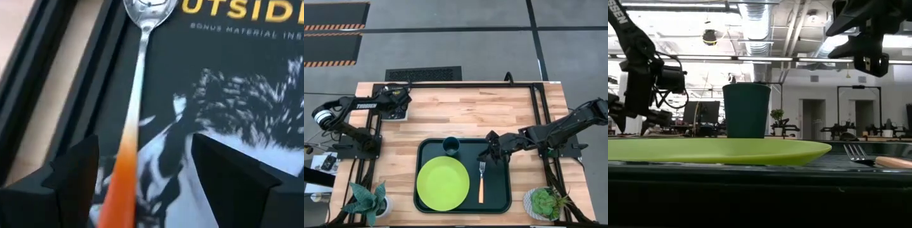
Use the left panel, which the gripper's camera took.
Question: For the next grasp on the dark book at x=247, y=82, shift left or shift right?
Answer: Right.

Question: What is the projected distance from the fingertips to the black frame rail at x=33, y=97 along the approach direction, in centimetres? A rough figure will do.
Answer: Around 3 centimetres.

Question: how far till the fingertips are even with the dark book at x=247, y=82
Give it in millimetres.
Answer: Around 8 millimetres.

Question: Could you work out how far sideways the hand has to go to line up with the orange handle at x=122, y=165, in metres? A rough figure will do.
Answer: Left 0.01 metres.

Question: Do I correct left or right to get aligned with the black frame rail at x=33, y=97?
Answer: Left.

